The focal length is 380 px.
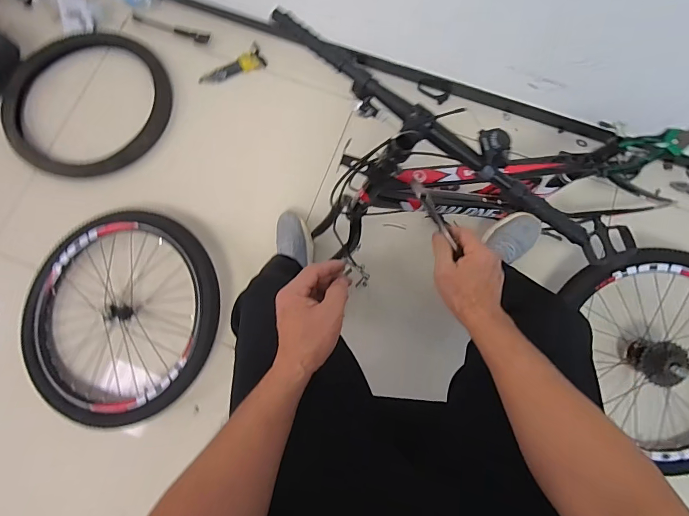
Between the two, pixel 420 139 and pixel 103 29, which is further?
pixel 103 29

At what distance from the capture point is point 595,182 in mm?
1142

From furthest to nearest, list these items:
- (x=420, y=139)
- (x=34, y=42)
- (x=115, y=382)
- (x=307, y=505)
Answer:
(x=34, y=42)
(x=115, y=382)
(x=420, y=139)
(x=307, y=505)

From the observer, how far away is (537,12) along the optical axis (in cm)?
94.0

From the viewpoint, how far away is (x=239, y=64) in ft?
3.825

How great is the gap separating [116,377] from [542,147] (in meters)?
1.365

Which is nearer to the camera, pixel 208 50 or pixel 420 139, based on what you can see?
pixel 420 139

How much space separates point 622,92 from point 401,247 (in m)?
0.717

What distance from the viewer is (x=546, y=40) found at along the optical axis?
971 millimetres

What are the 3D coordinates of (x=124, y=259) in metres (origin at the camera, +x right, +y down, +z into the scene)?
(-0.584, 0.004, 1.003)

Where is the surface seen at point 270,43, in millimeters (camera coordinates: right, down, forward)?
(-229, -666, 1168)

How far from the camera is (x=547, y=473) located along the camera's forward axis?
0.374 m

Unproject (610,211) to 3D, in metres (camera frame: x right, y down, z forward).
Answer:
(0.765, -0.135, 1.129)

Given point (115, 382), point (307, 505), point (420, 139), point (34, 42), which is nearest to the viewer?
point (307, 505)

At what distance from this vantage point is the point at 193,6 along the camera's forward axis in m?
1.210

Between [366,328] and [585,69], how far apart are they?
2.920 feet

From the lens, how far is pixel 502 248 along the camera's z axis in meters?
0.941

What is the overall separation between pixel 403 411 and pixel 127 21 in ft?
4.625

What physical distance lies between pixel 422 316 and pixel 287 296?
674 mm

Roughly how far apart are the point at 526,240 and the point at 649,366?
413 millimetres

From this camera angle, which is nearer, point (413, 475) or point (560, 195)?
point (413, 475)

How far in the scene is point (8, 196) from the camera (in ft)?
3.511

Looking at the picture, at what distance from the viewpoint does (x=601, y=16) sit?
2.999ft
